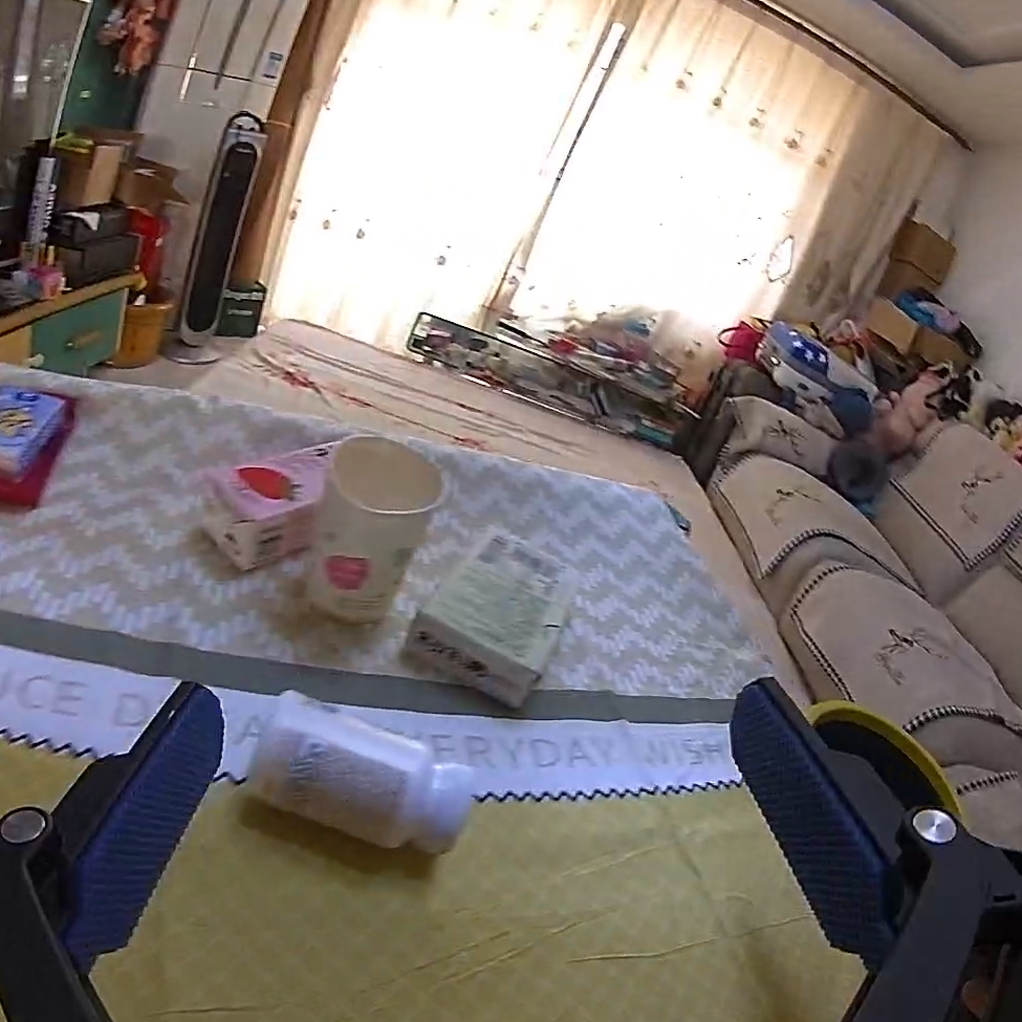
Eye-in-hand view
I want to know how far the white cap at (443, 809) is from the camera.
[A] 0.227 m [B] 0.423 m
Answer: [A]
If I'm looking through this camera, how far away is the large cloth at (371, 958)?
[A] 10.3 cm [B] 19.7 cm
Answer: [B]
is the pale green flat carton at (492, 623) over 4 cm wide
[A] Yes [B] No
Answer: [A]
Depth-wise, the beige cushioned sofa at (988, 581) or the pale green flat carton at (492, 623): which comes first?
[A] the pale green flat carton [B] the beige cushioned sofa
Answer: [A]
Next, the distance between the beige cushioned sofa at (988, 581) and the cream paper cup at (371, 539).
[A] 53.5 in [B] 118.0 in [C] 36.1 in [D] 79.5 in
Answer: [D]
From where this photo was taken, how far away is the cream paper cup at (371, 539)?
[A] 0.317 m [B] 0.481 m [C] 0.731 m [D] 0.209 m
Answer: [A]
